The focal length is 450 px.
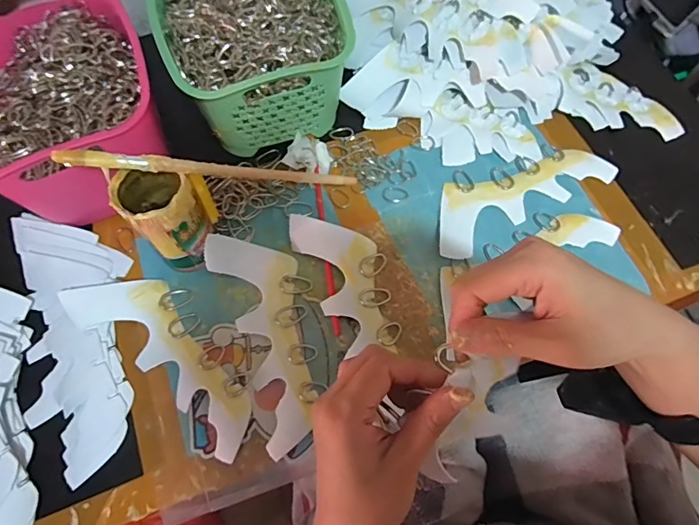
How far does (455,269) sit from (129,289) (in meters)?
0.341

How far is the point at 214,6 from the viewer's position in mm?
479

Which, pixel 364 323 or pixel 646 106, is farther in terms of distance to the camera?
pixel 646 106

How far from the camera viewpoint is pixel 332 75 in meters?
0.465

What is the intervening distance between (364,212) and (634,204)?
309 millimetres

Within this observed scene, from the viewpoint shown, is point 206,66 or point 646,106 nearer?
point 206,66

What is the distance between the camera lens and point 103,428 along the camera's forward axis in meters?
0.408

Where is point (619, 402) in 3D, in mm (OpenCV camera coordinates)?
(192, 100, 328)

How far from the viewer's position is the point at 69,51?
474 millimetres

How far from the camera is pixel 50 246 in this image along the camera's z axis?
47.1 cm

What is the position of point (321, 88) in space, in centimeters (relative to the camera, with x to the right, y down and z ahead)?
(-3.0, -18.3, 46.8)

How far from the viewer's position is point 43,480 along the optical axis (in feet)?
1.271

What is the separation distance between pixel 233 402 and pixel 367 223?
23.5 centimetres

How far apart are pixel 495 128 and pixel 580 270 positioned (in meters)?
0.349

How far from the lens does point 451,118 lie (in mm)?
560

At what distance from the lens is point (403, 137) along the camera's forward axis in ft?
1.823

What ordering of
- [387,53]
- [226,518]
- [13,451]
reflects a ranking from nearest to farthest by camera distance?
[13,451], [387,53], [226,518]

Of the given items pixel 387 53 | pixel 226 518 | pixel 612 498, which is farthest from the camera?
pixel 226 518

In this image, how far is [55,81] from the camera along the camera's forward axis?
44.9 cm

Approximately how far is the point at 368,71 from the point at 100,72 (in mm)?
304

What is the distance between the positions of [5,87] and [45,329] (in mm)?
268

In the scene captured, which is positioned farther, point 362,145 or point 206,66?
point 362,145

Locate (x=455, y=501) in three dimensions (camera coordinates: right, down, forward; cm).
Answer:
(10.5, 23.8, 45.0)
